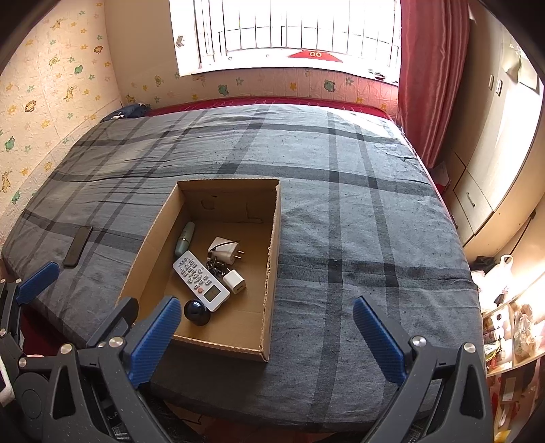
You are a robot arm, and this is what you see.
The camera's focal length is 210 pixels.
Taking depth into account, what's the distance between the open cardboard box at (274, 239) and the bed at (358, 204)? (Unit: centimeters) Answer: Around 28.7 centimeters, point to point.
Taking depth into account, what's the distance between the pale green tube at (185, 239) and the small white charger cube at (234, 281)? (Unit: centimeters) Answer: Around 15.4 centimeters, point to point.
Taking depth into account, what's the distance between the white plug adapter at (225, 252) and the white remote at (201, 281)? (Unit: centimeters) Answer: Around 7.0 centimeters, point to point.
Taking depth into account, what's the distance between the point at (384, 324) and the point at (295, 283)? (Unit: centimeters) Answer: Around 28.9 centimeters, point to point.
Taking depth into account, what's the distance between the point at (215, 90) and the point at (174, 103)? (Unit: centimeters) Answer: Around 36.3 centimeters, point to point.
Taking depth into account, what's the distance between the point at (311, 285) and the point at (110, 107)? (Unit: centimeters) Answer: Around 191.4 centimeters, point to point.
